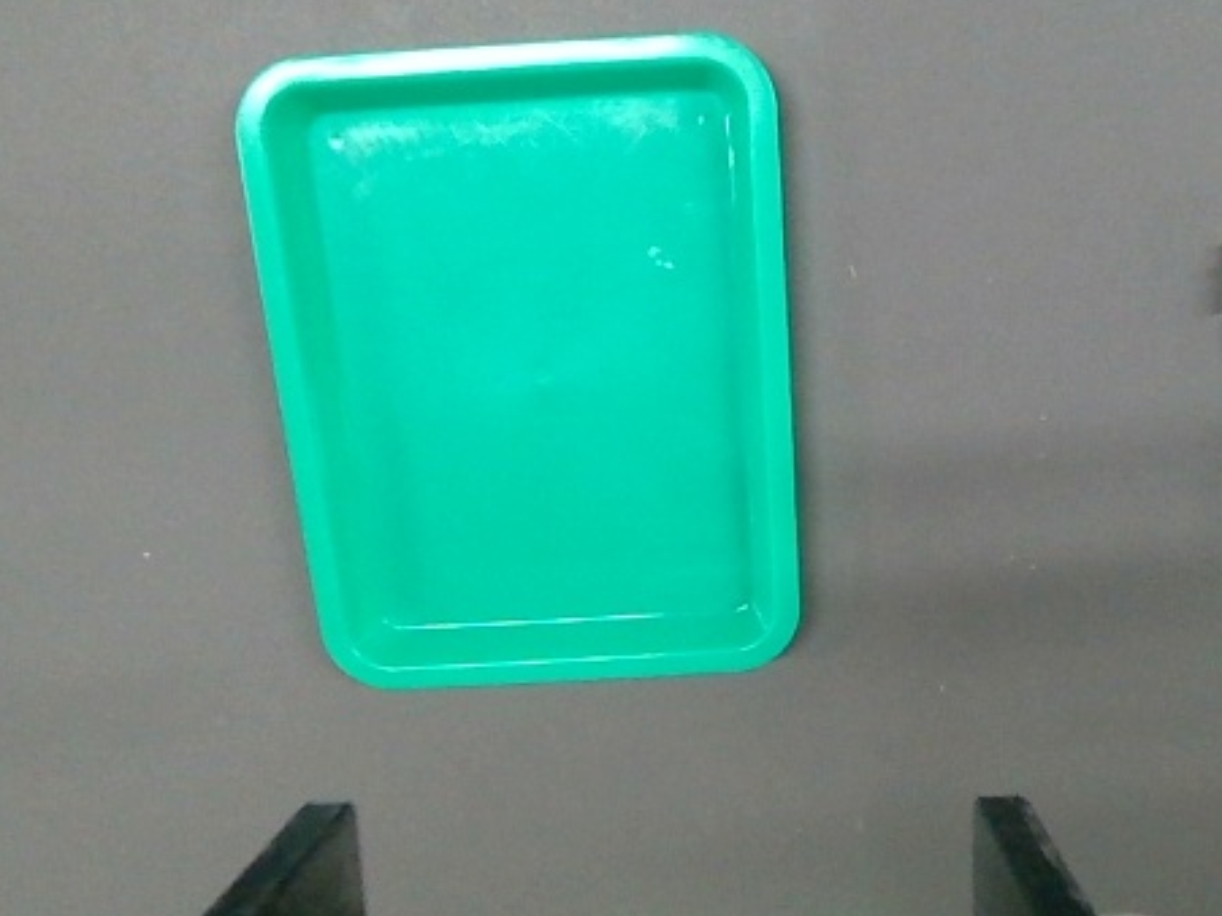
Operator: Could a parallel gripper set to 52 centimeters close around the green tray at (524, 353)?
(A) Yes
(B) No
Robot: (A) Yes
Operator: What's the depth of the green tray at (524, 353) in this frame?
(A) 56.4 centimeters
(B) 18.6 centimeters
(C) 98.3 centimeters
(D) 32.4 centimeters
Robot: (A) 56.4 centimeters
